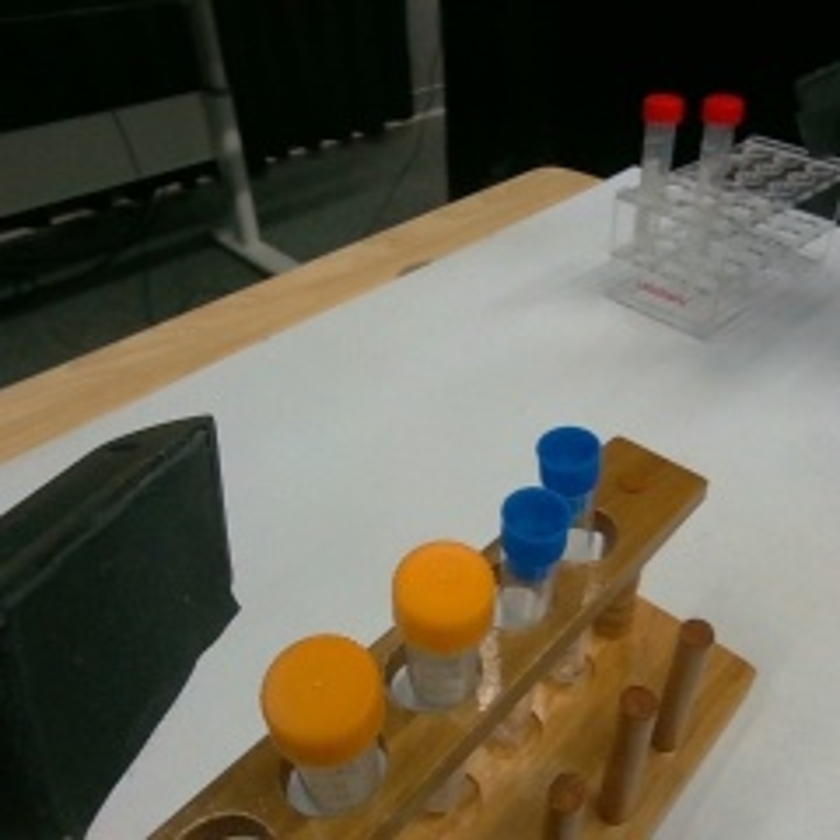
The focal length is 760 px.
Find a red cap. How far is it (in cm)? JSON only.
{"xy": [663, 106], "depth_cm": 42.5}
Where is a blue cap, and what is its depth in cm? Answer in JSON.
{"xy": [537, 509], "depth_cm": 17.6}
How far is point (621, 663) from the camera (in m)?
0.267
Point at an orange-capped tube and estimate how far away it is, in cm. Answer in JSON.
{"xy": [323, 684], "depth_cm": 13.4}
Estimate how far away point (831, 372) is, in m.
0.438
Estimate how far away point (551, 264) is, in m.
0.544
